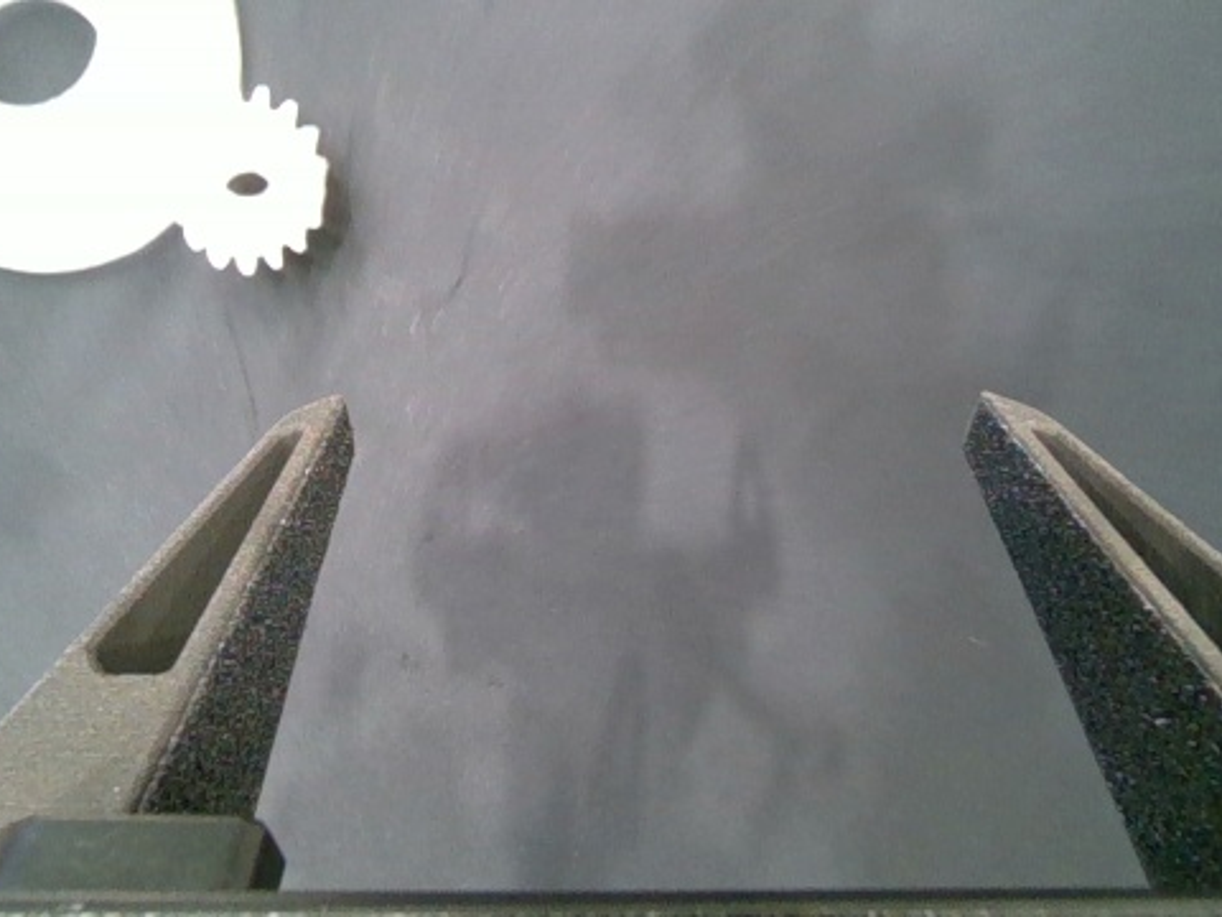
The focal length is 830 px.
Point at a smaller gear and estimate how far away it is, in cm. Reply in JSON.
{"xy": [253, 215], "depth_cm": 26.9}
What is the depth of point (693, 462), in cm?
30.0
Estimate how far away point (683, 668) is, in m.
0.305
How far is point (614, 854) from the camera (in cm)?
30.9
